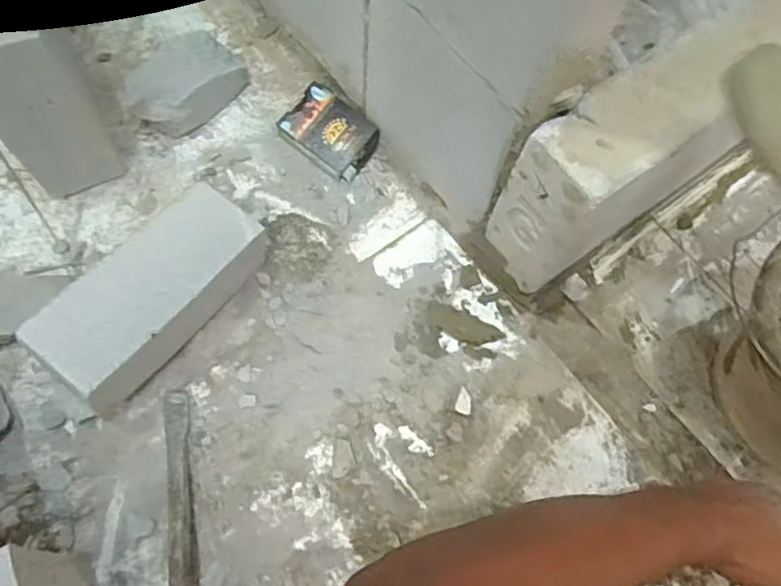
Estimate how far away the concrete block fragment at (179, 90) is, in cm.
66.2
